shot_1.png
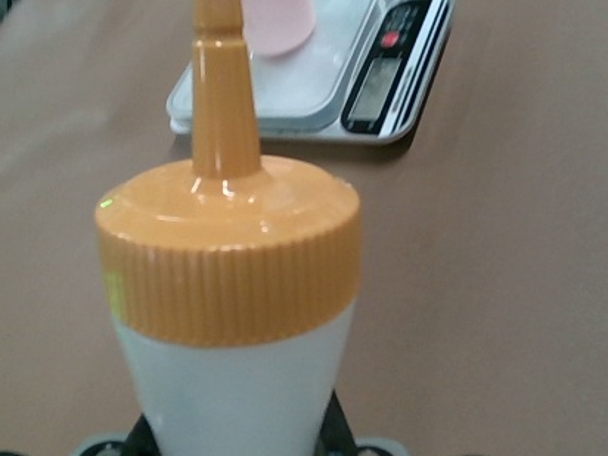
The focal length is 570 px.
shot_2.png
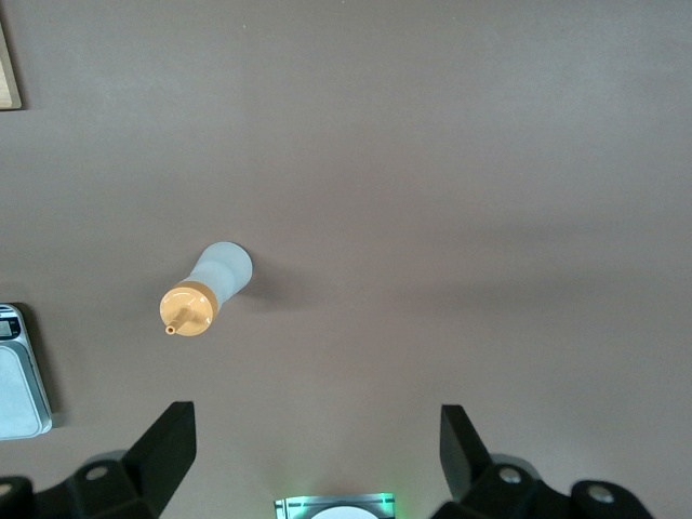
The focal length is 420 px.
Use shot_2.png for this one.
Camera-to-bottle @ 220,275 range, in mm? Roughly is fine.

469 mm

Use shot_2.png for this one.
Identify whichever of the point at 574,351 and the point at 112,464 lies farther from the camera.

the point at 574,351

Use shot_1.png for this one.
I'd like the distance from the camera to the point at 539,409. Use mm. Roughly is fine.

262 mm

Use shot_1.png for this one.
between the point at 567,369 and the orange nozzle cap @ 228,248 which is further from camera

the point at 567,369

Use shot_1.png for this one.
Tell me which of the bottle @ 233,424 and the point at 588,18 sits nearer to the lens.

the bottle @ 233,424

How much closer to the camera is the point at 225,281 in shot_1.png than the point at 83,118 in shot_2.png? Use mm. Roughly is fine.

421 mm

